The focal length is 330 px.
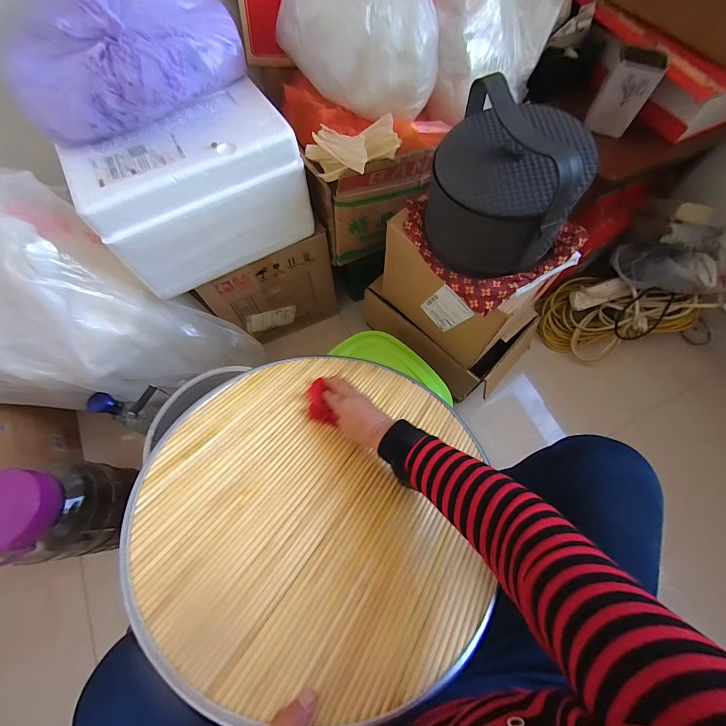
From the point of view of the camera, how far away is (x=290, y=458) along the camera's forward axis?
531 mm

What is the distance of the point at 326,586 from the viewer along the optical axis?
418 millimetres

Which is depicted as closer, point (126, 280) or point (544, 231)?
point (544, 231)

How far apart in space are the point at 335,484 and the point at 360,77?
2.130 feet

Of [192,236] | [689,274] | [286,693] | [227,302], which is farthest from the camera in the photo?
[689,274]

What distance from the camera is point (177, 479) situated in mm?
483

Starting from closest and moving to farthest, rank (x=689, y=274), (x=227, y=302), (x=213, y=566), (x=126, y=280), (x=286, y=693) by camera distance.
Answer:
(x=286, y=693)
(x=213, y=566)
(x=126, y=280)
(x=227, y=302)
(x=689, y=274)

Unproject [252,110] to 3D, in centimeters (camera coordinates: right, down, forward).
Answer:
(-18.3, -42.0, 56.3)

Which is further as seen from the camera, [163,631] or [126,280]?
[126,280]

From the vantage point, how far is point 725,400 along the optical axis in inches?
38.19

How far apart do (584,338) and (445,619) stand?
876mm

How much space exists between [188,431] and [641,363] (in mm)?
1258

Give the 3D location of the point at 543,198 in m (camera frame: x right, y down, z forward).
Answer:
(0.233, -0.210, 0.423)

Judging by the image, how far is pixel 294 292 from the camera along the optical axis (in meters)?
0.852

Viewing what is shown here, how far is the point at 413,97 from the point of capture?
0.558 m

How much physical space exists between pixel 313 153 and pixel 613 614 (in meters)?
0.712

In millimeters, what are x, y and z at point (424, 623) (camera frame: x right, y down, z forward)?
(77, 321, 405)

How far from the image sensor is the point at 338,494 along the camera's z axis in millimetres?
504

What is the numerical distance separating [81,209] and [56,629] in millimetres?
1002

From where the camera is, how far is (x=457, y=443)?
23.57 inches

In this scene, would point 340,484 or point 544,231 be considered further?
point 340,484

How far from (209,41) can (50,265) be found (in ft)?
1.367

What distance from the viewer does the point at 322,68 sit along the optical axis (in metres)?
0.554
